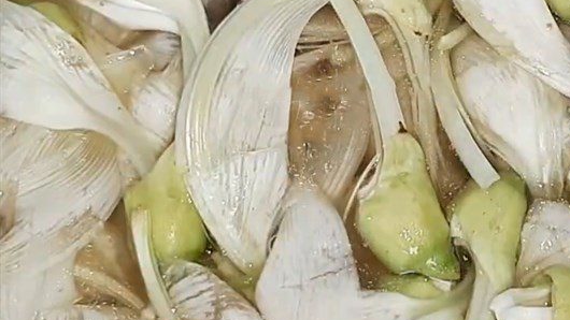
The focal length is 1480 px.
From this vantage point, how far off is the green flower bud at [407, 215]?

Approximately 392 mm.

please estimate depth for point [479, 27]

Approximately 407 mm.

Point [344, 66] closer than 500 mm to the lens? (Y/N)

Y.

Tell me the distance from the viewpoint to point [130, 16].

Approximately 410 mm.

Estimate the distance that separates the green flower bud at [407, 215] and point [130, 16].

Approximately 95 mm.

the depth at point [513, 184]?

Approximately 404 mm.

